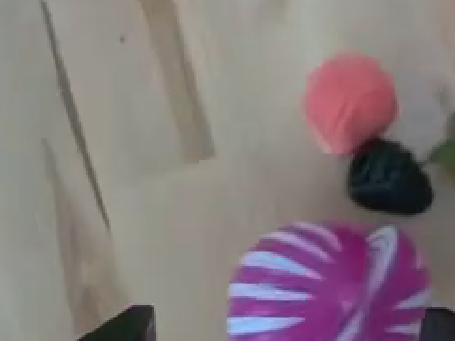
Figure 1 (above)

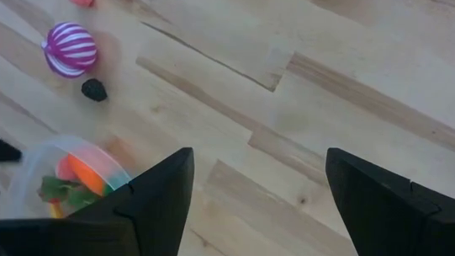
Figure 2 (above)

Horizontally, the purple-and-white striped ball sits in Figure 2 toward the left.
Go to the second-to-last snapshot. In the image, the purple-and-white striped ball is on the right.
